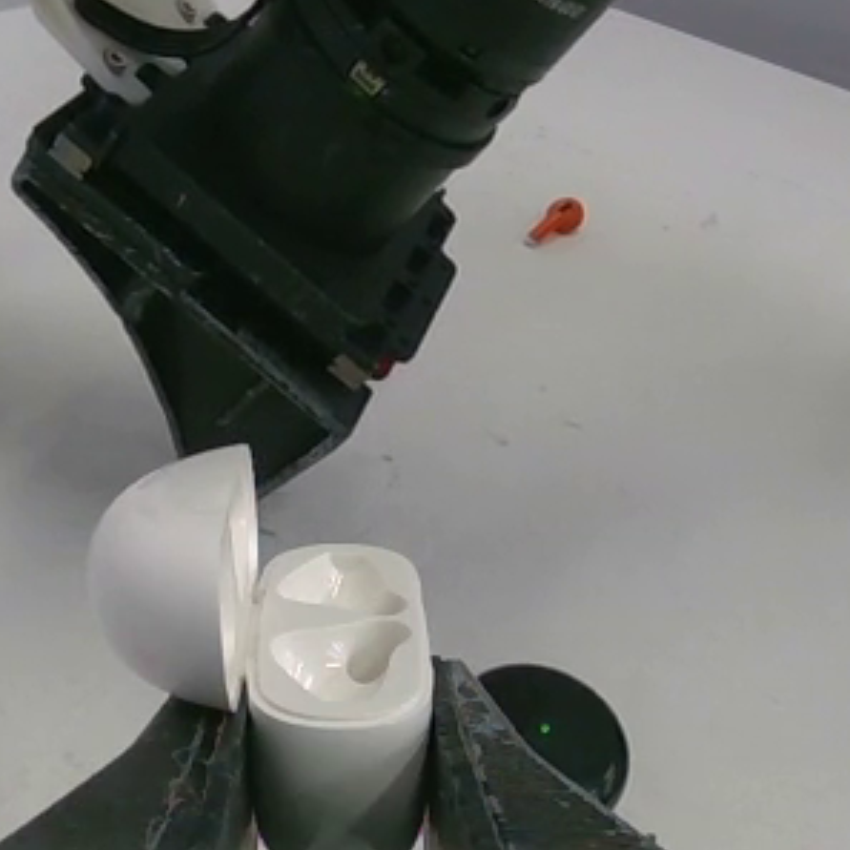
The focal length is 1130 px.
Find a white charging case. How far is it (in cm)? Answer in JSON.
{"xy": [321, 633], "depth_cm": 12.7}
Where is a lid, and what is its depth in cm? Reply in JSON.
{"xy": [176, 548], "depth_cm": 11.8}
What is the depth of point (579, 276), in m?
0.466
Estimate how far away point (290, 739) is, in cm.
11.7
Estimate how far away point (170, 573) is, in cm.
11.8
